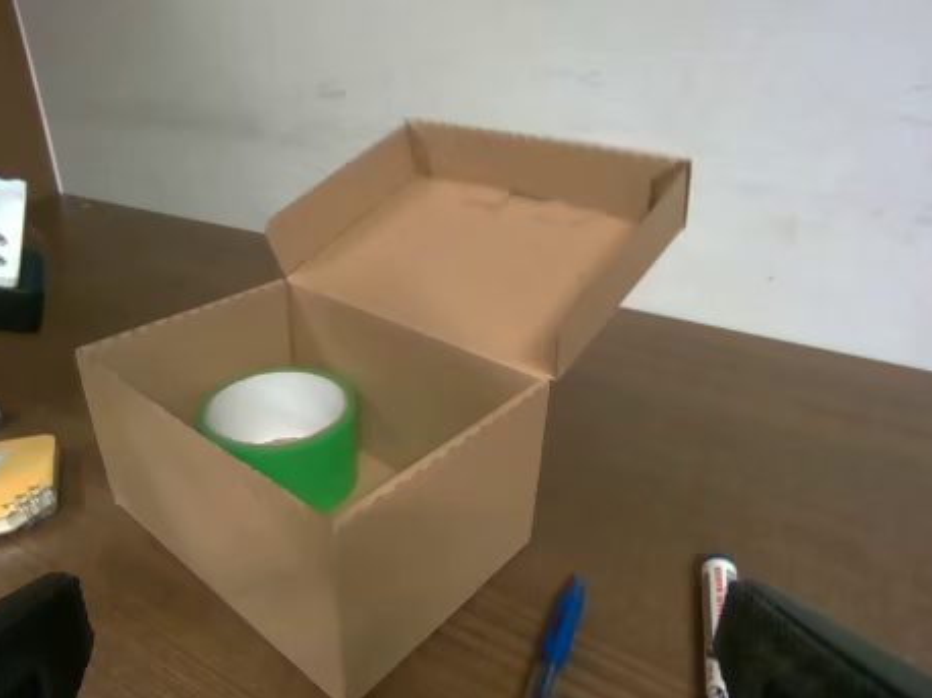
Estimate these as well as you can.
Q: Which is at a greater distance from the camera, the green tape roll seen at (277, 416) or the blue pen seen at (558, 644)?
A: The green tape roll.
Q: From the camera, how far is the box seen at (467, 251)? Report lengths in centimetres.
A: 40.7 centimetres.
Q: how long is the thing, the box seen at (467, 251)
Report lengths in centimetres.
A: 32.2 centimetres.
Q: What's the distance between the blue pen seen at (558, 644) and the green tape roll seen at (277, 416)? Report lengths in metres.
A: 0.194 metres.
